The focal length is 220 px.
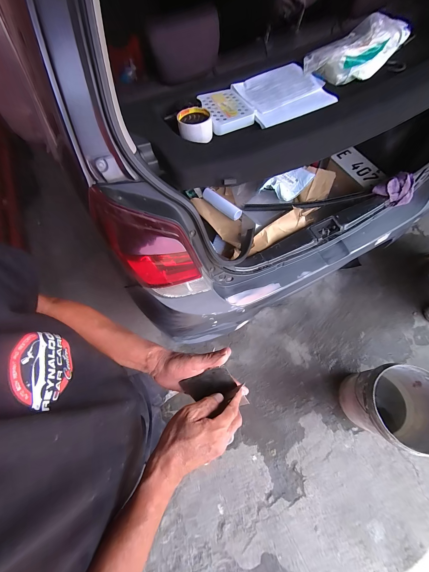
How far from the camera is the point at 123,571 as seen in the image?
0.806ft

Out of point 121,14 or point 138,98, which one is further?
point 121,14

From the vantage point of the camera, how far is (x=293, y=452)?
44.56 inches

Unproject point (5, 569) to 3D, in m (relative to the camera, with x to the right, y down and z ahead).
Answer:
(-0.148, 0.200, 0.157)

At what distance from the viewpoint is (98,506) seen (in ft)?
0.818

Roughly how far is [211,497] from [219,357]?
1.161 metres

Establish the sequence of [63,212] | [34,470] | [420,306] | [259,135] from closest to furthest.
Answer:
[34,470]
[259,135]
[420,306]
[63,212]

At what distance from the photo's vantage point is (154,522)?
269mm

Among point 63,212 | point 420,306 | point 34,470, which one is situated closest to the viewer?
point 34,470

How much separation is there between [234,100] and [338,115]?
0.267 metres

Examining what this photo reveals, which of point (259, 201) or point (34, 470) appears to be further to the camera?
point (259, 201)

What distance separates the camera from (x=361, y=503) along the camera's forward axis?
41.54 inches

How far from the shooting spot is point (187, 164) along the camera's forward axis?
0.503 metres

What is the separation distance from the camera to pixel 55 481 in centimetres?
20.5

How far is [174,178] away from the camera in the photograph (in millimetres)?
542

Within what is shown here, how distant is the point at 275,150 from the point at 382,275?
1.448 m

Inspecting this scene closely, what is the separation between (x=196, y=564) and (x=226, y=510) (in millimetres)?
227

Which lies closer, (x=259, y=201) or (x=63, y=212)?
(x=259, y=201)

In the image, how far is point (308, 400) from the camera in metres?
1.217

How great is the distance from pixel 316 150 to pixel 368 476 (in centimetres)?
147.6

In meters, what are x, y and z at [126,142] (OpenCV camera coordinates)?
(-0.173, -0.281, 0.435)

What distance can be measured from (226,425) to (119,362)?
199mm

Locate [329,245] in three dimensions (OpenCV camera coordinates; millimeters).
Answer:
(470, -166, 911)
